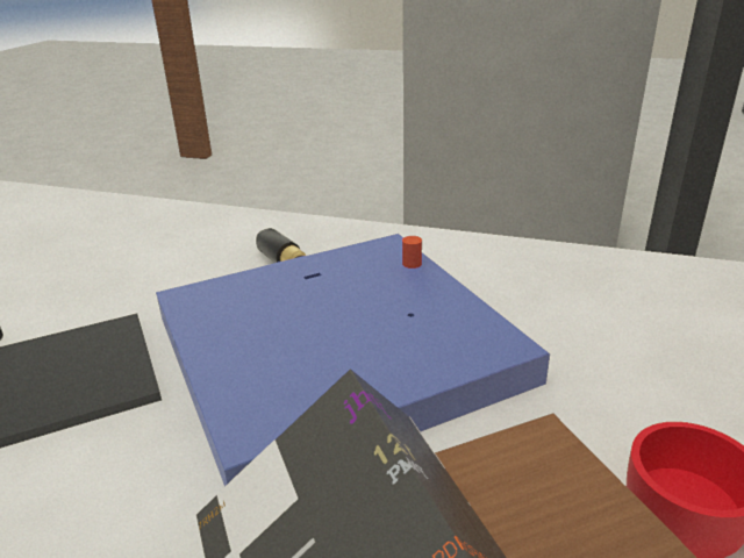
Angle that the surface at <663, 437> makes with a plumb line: 2°
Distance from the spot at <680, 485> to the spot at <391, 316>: 16.1 centimetres
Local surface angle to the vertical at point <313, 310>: 90°
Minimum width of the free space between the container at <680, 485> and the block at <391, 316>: 6.5 centimetres
